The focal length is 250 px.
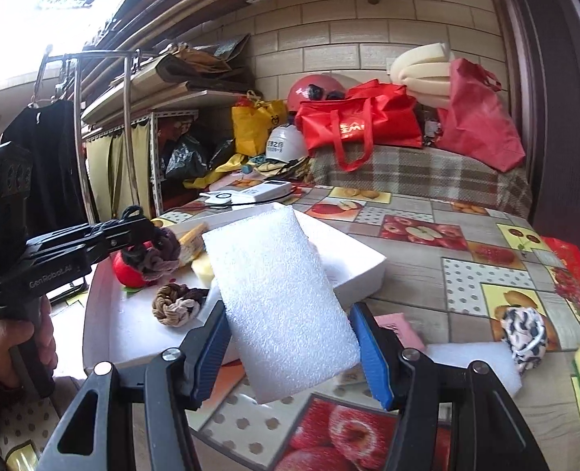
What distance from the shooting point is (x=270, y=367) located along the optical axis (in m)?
0.095

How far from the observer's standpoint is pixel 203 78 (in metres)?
0.842

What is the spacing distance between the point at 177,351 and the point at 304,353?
51mm

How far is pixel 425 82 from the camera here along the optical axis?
0.612 meters

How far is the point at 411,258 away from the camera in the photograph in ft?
1.079

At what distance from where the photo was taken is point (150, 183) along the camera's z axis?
3.508 feet

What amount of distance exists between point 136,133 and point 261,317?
1318 mm

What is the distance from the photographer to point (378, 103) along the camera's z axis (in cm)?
64.8

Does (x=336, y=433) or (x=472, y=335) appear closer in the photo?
(x=336, y=433)

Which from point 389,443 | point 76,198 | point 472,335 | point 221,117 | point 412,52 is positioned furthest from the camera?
point 221,117

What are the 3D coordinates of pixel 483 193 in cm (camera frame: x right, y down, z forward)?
(54.9, -12.3, 55.0)

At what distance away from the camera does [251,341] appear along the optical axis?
0.326 feet

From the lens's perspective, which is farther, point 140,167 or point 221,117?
point 221,117

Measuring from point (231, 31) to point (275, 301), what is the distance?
1572 mm

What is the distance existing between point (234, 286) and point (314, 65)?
1.202 meters

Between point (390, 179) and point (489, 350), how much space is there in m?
0.663

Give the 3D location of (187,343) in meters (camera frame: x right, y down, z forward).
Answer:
(-0.038, 0.040, 0.082)

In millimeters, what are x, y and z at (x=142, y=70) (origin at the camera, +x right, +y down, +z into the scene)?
(-576, -654, 699)

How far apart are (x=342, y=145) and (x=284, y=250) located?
0.697 metres

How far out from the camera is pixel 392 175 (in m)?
0.710

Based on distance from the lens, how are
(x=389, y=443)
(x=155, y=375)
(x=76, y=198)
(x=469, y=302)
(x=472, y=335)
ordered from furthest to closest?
(x=76, y=198) > (x=469, y=302) > (x=472, y=335) > (x=389, y=443) > (x=155, y=375)

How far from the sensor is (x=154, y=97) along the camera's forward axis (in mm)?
813

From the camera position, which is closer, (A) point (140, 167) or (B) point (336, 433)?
(B) point (336, 433)
